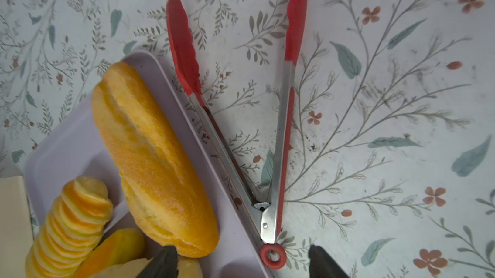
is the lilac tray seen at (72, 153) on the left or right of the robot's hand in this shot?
left
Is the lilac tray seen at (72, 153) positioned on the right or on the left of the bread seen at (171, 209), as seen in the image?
left
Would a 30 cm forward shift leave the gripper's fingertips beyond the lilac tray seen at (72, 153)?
yes
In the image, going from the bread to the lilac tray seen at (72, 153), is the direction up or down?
up
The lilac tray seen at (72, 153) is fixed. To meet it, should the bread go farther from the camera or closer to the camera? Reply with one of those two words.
farther
